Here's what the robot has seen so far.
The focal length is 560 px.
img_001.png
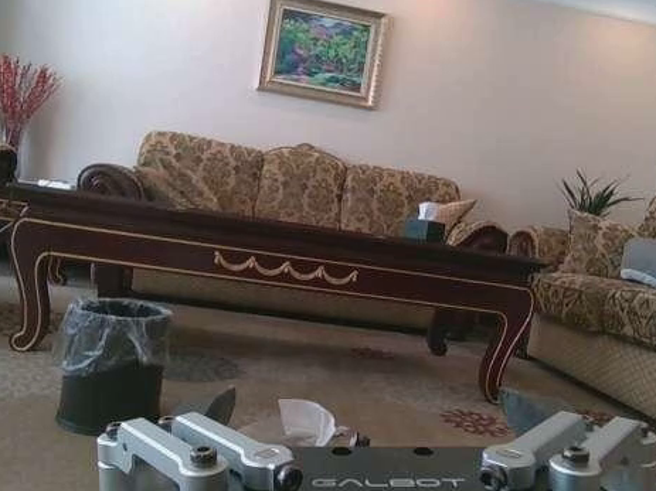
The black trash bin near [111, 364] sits 1.16 meters from the camera.
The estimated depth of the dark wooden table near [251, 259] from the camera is 1.75 meters.
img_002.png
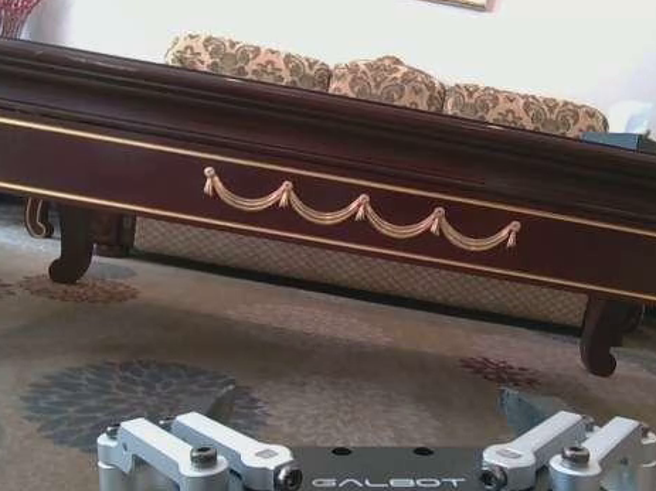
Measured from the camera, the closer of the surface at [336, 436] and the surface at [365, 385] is the surface at [336, 436].
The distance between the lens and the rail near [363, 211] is 0.79 meters.
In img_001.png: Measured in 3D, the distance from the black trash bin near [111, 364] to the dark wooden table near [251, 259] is 0.66 meters.
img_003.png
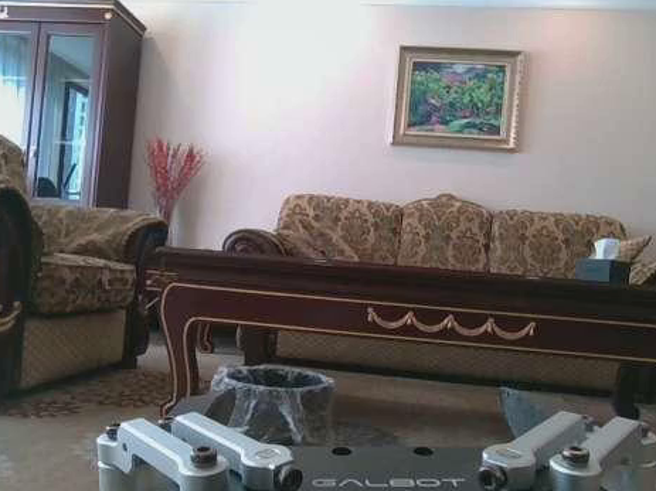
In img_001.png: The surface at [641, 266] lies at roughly 2.32 meters from the camera.
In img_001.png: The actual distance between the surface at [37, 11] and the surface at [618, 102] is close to 3.99 meters.
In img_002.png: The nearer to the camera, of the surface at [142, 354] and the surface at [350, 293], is the surface at [142, 354].
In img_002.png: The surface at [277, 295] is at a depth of 1.84 meters.
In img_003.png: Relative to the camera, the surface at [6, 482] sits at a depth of 1.10 meters.
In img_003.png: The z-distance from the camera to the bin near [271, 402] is 0.98 meters.
